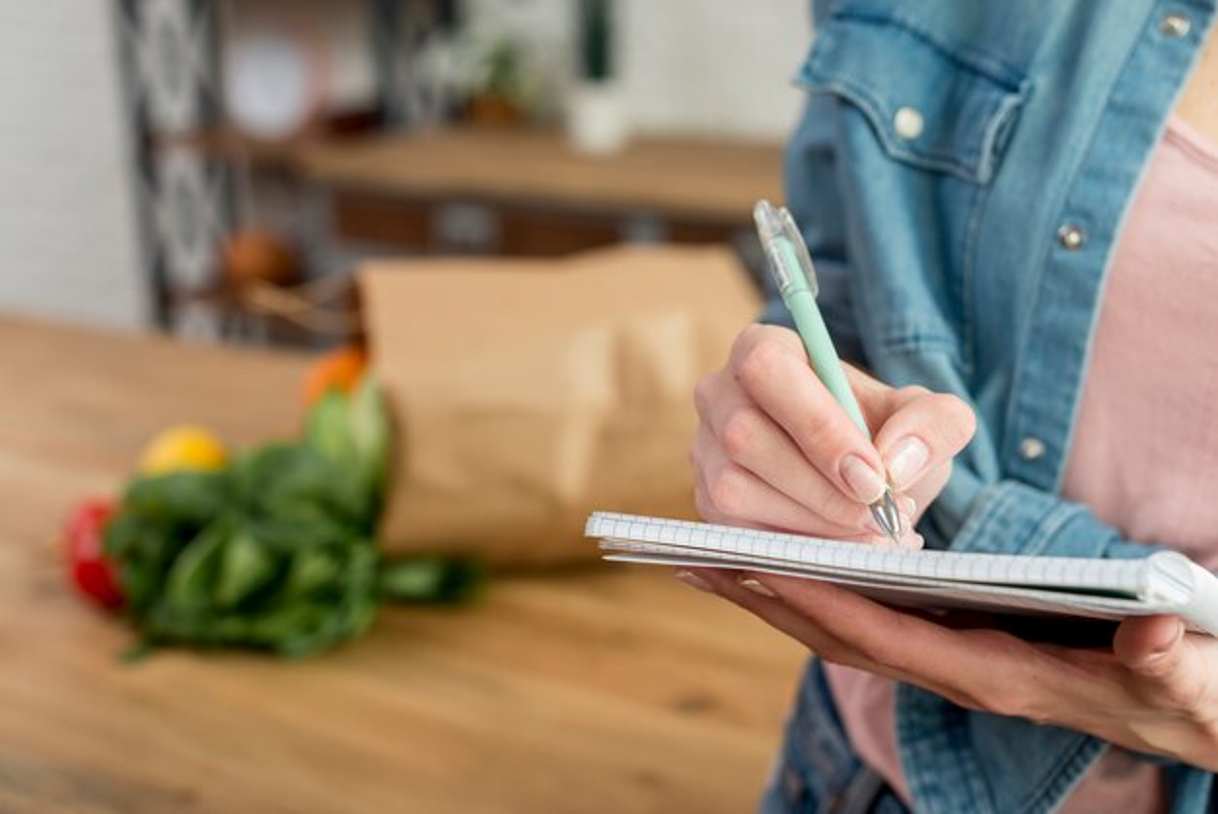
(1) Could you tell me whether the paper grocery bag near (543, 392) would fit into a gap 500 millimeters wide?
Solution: yep
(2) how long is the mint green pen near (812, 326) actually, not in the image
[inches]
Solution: It's 5.7 inches long.
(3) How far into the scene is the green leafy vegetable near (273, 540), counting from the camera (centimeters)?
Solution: The depth is 150.6 centimeters.
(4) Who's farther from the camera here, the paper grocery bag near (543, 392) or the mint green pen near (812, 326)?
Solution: The paper grocery bag lies farther out.
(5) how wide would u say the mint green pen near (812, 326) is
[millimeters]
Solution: 10 millimeters
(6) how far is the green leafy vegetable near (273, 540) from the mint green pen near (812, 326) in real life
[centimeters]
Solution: approx 69.0 centimeters
